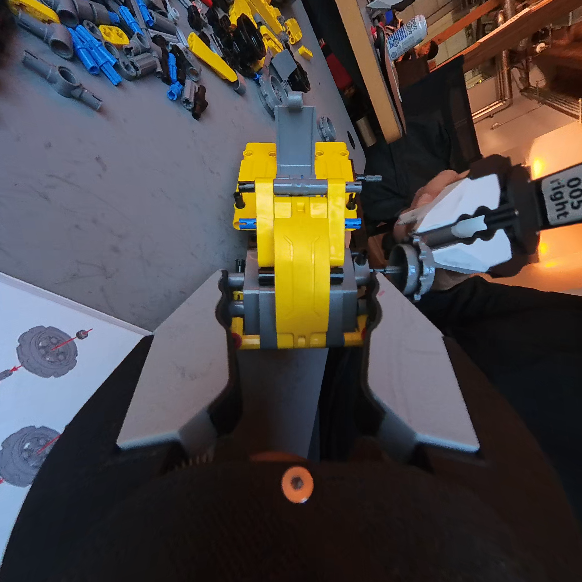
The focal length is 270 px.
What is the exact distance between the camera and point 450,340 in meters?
0.086

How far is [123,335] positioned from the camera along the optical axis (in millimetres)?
106

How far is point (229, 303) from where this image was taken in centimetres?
12.8

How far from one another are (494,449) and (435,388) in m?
0.017

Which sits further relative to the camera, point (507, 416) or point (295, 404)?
point (295, 404)

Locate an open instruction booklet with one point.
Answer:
(32, 375)

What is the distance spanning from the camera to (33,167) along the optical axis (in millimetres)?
98

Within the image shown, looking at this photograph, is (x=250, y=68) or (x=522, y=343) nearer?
(x=250, y=68)

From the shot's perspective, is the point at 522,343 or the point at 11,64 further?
the point at 522,343

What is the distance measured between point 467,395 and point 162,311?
0.118 meters

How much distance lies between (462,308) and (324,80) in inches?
17.43

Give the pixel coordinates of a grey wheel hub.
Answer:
(412, 272)

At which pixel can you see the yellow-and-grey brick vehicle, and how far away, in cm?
(300,254), 11.5 cm

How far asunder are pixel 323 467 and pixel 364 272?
100 millimetres

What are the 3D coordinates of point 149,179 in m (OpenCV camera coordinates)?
(-0.069, -0.054, 0.135)

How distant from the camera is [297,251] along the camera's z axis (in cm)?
11.4

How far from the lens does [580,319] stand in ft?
0.979

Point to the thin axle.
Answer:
(383, 270)

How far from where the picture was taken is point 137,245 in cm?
12.1

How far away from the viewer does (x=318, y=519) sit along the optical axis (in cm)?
4.4

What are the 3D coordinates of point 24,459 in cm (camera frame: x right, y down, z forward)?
(-7.4, 4.7, 7.6)
